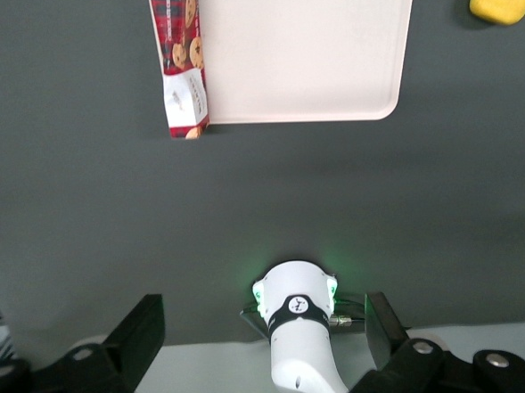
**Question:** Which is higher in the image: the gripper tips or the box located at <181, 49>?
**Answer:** The box located at <181, 49>

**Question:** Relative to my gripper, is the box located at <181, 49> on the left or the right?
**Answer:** Left

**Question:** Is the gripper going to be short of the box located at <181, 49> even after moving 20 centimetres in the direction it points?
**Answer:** Yes

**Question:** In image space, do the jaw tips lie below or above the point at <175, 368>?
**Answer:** Above

